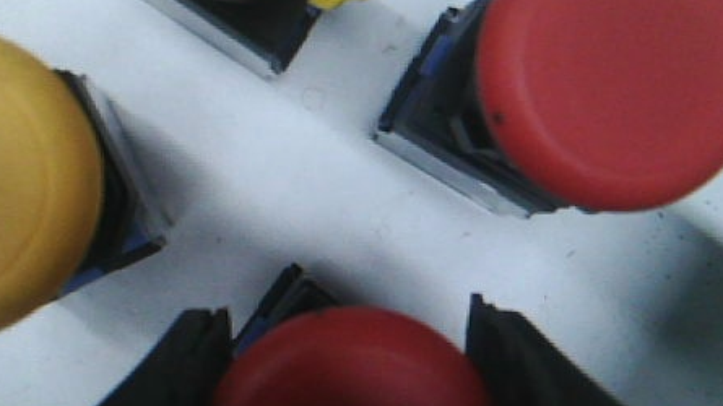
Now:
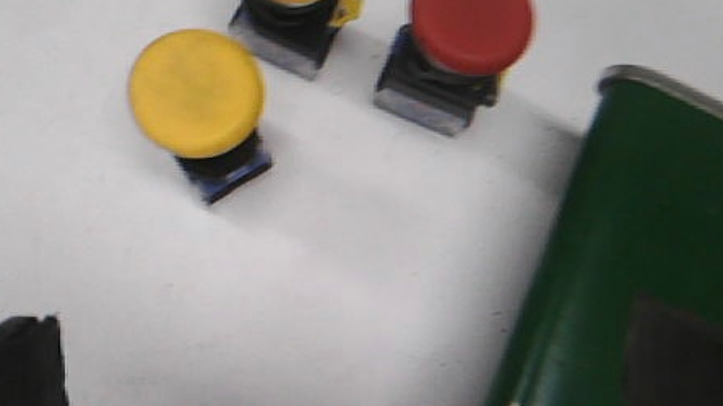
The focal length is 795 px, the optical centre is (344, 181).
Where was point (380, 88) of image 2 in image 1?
[388, 127]
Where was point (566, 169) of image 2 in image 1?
[678, 292]
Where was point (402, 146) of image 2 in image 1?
[408, 218]
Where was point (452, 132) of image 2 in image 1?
[500, 211]
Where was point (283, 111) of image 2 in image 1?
[209, 129]
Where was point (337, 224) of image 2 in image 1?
hidden
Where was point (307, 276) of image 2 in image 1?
out of view
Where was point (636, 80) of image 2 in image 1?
out of view
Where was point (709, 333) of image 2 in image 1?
on the gripper
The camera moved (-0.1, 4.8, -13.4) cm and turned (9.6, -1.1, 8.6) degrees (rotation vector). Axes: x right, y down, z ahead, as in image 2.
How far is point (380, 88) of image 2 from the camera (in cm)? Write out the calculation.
Same point in image 1: (388, 127)
Lens distortion: small
With the camera's turn undone = (388, 127) rotated by (-9.6, 1.1, -8.6) degrees = (405, 253)
Disparity in y = 253 − 88 = 165 px
Pixels from centre = 253 − 181 = 72 px
Depth = (focal length × move down − pixels from centre × move ahead) ÷ disparity = (795 × 4.8 − 72 × (-13.4)) ÷ 165 = (3816 − (-964.8)) ÷ 165 = 4780.8 ÷ 165 = 29.0 cm
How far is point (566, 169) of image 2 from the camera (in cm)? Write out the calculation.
Same point in image 1: (678, 292)
Lens distortion: small
With the camera's turn undone = (678, 292) rotated by (-9.6, 1.1, -8.6) degrees = (731, 378)
Disparity in y = 378 − 169 = 209 px
Pixels from centre = 378 − 181 = 197 px
Depth = (focal length × move down − pixels from centre × move ahead) ÷ disparity = (795 × 4.8 − 197 × (-13.4)) ÷ 209 = (3816 − (-2639.8)) ÷ 209 = 6455.8 ÷ 209 = 30.9 cm
